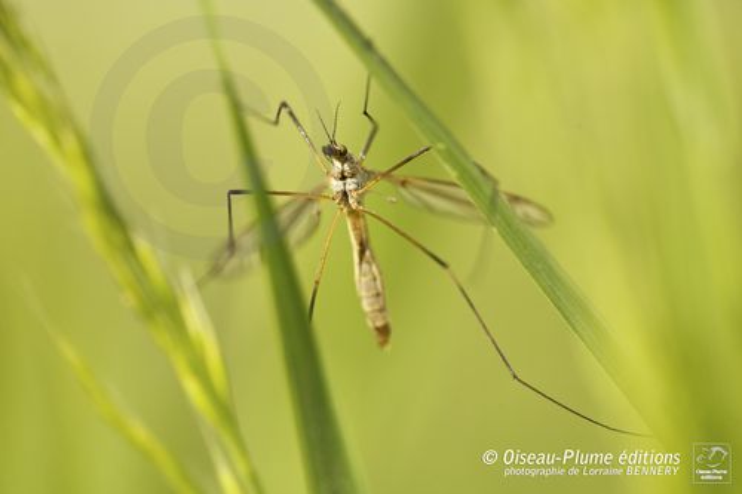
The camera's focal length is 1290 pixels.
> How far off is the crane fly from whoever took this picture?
The crane fly sits about 14 centimetres away.
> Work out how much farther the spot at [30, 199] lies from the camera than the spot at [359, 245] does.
I'd say 3 centimetres.
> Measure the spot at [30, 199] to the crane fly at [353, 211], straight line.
Roughly 5 centimetres.
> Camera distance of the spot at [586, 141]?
11 centimetres.
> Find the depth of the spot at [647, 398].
Its depth is about 10 centimetres.
